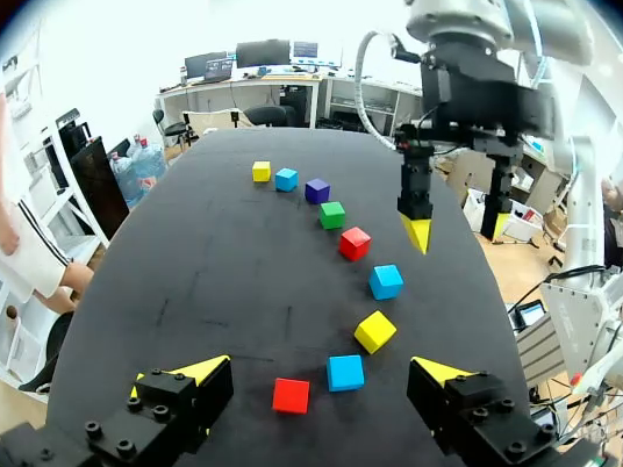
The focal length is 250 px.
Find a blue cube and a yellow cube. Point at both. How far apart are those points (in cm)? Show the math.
Blue cube: pixel (345, 372), depth ≈ 21.6 cm
Yellow cube: pixel (377, 331), depth ≈ 24.4 cm
Difference in the image plane ≈ 4.8 cm
Depth difference = 24.4 − 21.6 = 2.8 cm
Straight-line distance = √(difference in the image plane² + depth difference²) = √(4.8² + 2.8²) = 5.6 cm
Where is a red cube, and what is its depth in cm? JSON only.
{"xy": [293, 394], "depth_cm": 20.0}
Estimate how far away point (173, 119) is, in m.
2.295
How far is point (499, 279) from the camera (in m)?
1.358
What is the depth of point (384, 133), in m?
2.607
